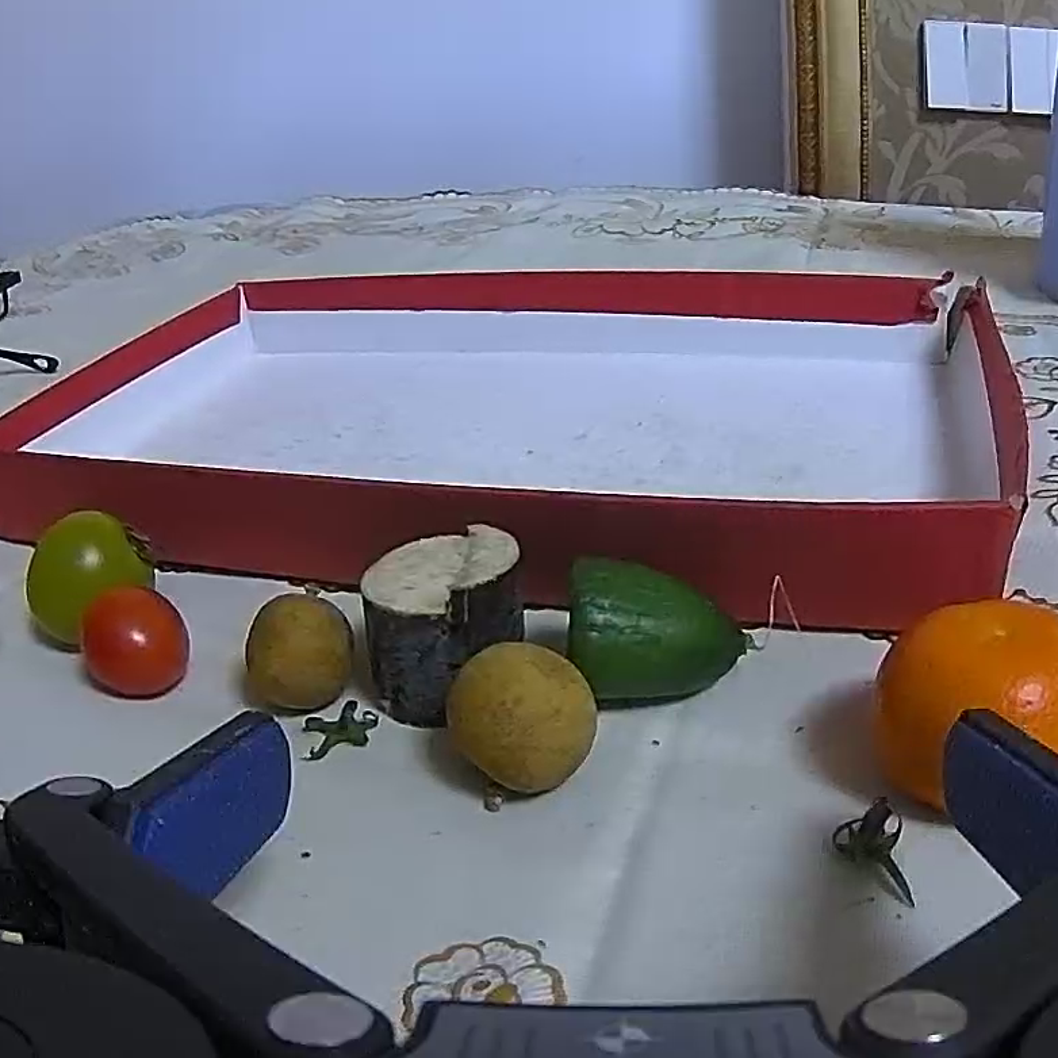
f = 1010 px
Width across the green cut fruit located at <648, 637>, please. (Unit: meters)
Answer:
0.037 m
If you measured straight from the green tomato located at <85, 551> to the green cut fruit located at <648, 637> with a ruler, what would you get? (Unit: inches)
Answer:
5.6 in
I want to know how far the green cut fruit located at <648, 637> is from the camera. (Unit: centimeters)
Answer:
20.2 cm
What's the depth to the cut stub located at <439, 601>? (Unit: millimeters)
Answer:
201 mm
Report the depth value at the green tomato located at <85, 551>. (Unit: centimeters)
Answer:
22.9 cm
